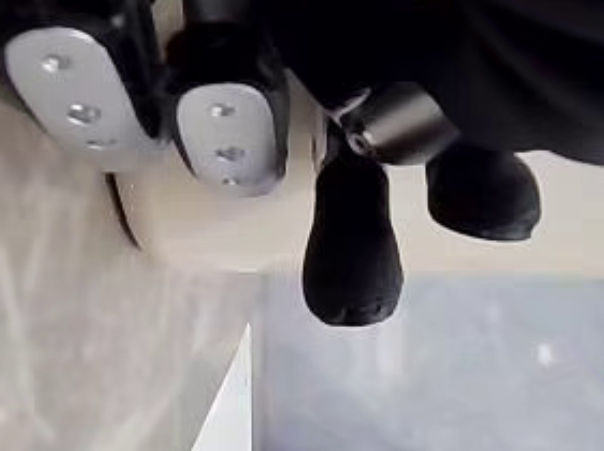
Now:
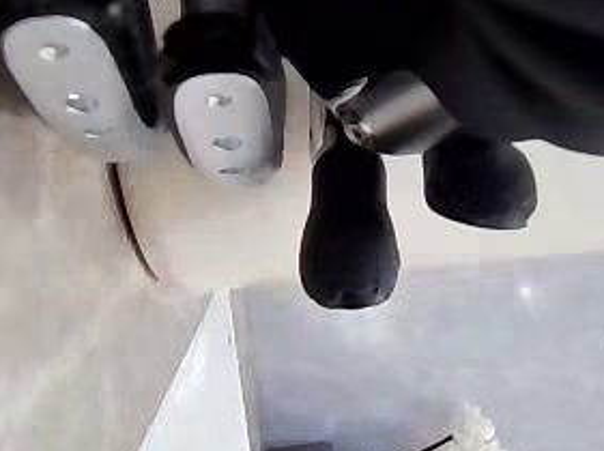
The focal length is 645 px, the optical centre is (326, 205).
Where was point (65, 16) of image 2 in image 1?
moved
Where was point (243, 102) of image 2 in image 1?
moved
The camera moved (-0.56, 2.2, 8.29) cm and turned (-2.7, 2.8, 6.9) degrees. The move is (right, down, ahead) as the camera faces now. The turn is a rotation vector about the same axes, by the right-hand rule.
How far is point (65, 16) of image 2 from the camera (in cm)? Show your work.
In image 1: it moved, so can't triangulate
Estimated depth ≈ 8.3 cm
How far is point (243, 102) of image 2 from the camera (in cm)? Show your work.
In image 1: it moved, so can't triangulate
Estimated depth ≈ 10.0 cm
